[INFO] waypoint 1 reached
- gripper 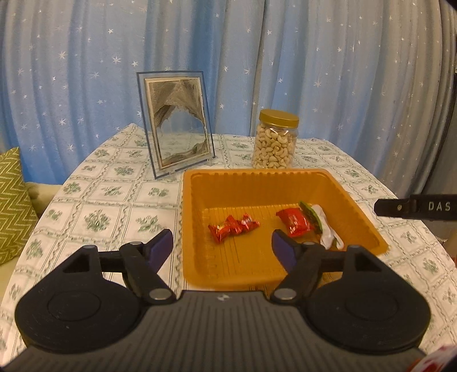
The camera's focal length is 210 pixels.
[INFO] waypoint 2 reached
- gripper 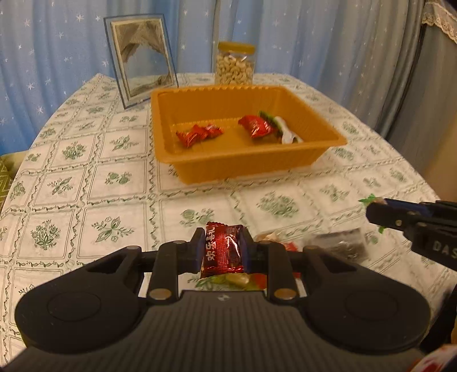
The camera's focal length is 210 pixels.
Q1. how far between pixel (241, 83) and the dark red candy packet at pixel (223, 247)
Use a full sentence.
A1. A straight line from pixel (241, 83) to the dark red candy packet at pixel (223, 247) would be 450 millimeters long.

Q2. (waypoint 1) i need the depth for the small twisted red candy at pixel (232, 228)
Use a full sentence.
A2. Measured from the camera, the small twisted red candy at pixel (232, 228) is 316 millimeters away.

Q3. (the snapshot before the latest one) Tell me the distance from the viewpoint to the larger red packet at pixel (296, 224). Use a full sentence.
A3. The distance from the camera to the larger red packet at pixel (296, 224) comes out to 309 millimeters.

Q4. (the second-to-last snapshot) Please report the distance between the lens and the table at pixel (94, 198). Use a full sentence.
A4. Relative to the camera, the table at pixel (94, 198) sits at a depth of 364 millimeters.

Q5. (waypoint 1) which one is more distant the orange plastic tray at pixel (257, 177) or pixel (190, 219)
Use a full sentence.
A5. Comparing the orange plastic tray at pixel (257, 177) with pixel (190, 219), the object at greater depth is the orange plastic tray at pixel (257, 177).

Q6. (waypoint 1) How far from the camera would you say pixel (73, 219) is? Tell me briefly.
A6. From the lens, pixel (73, 219) is about 308 millimeters away.

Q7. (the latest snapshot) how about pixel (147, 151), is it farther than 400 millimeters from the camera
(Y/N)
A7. N.

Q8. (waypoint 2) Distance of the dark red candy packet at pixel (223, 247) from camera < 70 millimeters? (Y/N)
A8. N.

